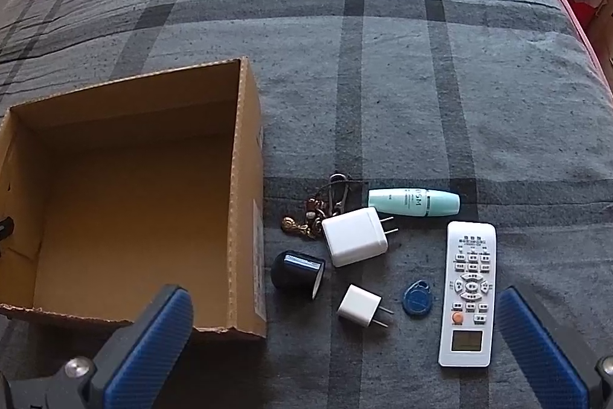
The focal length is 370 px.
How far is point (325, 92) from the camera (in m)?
0.42
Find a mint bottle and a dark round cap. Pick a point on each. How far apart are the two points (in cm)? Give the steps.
Mint bottle: pixel (413, 200), depth ≈ 34.3 cm
Dark round cap: pixel (297, 272), depth ≈ 30.0 cm
Gap across the image ≈ 11.7 cm
Depth gap = 34.3 - 30.0 = 4.3 cm
Total distance = √(gap across the image² + depth gap²) = √(11.7² + 4.3²) = 12.5 cm
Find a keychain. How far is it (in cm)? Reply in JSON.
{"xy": [321, 205], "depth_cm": 35.8}
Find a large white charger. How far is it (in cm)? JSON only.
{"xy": [354, 236], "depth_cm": 32.5}
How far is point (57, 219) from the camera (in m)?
0.34
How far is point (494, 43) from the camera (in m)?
0.47
